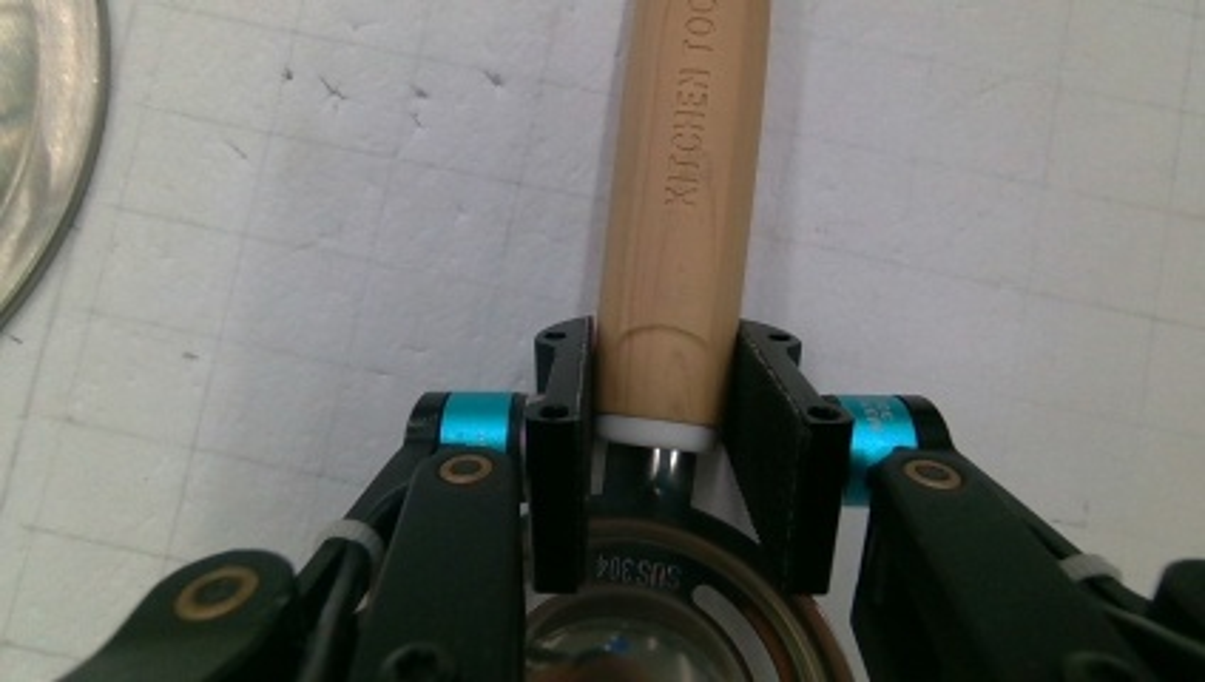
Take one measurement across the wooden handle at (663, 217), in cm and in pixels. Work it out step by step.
Physical span ≈ 2.0 cm
Opposite edges: (612, 212), (747, 227)
Apparent span = √((747 − 612)² + (227 − 212)²) = 136 px
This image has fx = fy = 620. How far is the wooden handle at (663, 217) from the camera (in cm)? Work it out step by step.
Depth = focal length × physical span ÷ apparent span = 620 × 2.0 ÷ 136 = 9.1 cm
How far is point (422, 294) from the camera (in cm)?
11.2
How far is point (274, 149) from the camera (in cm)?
11.3
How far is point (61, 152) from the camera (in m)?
0.110
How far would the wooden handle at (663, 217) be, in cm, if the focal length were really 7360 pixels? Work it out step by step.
Depth = focal length × physical span ÷ apparent span = 7360 × 2.0 ÷ 136 = 108.2 cm
